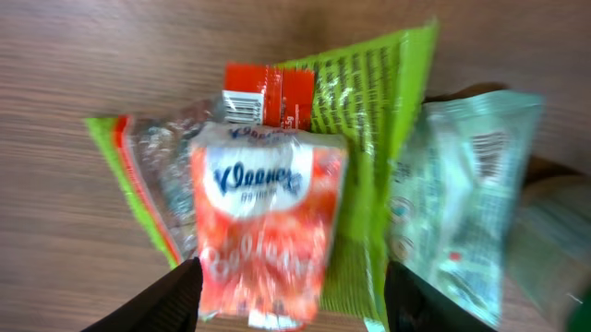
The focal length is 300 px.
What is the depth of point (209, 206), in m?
0.096
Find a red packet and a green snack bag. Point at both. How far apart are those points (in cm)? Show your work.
Red packet: at (268, 91), depth ≈ 10.8 cm
Green snack bag: at (370, 73), depth ≈ 10.3 cm
Offset across the image ≈ 3.6 cm
Depth offset = 10.8 − 10.3 = 0.5 cm
Total distance = √(offset across the image² + depth offset²) = √(3.6² + 0.5²) = 3.6 cm
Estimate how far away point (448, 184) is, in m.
0.130
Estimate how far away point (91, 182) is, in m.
0.173
